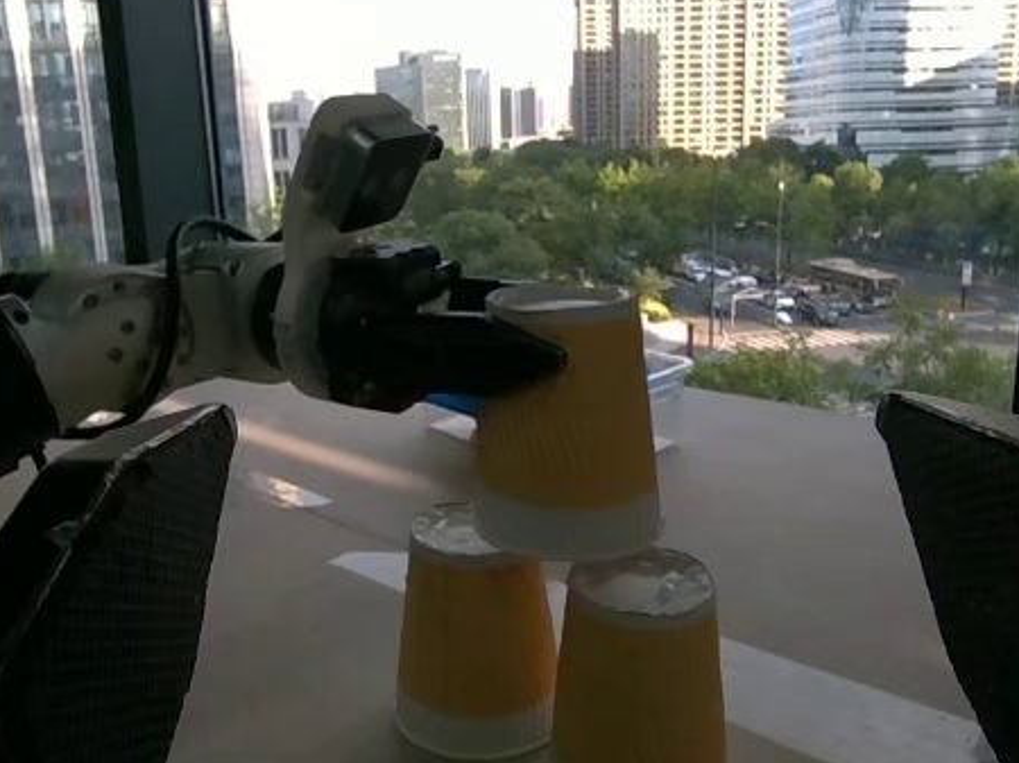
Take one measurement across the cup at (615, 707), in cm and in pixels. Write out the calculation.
Physical span ≈ 5.7 cm
Edges: (556, 712), (721, 699)
Span in the image = √((721 − 556)² + (712 − 699)²) = 166 px
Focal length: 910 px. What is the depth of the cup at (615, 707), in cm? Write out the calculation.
Distance = focal length × physical span / span in the image = 910 × 5.7 / 166 = 31.2 cm
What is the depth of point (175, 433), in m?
0.088
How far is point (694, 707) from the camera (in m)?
0.297
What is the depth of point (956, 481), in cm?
8.6
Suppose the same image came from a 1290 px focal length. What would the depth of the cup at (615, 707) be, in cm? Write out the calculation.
Distance = focal length × physical span / span in the image = 1290 × 5.7 / 166 = 44.3 cm
